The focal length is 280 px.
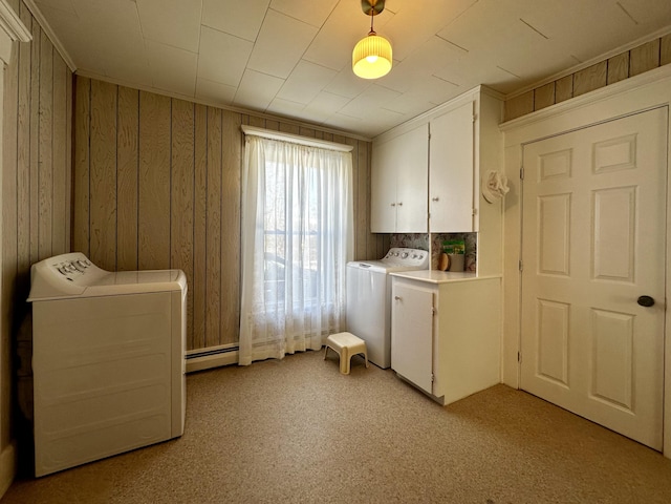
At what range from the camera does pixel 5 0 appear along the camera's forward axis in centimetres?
132

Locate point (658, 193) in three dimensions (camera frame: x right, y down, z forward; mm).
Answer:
(1947, -350, 1689)

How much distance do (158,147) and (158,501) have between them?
2.50 meters

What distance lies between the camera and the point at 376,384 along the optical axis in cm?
248

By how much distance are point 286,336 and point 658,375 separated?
112 inches

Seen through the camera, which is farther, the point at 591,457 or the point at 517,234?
the point at 517,234

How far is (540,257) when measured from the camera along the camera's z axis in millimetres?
2266

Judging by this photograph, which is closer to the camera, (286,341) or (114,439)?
(114,439)

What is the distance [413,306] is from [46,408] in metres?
2.39

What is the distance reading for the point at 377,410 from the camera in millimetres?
2111

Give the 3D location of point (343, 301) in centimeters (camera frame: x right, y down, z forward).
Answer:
(9, 59, 334)

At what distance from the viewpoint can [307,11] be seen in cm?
155

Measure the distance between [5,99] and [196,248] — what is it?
4.91 feet

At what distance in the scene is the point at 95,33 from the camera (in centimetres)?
176

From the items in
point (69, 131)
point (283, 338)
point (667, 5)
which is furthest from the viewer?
point (283, 338)

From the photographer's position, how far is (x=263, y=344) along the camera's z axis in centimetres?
295

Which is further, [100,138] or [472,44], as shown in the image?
[100,138]

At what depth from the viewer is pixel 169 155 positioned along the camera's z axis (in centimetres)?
252

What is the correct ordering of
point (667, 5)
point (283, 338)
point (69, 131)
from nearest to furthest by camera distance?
point (667, 5) < point (69, 131) < point (283, 338)

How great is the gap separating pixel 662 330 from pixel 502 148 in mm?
1660

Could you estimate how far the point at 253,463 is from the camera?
160 centimetres

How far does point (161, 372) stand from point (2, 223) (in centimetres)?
110

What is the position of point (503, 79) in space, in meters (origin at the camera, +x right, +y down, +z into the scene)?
(1.32, -1.35, 2.20)
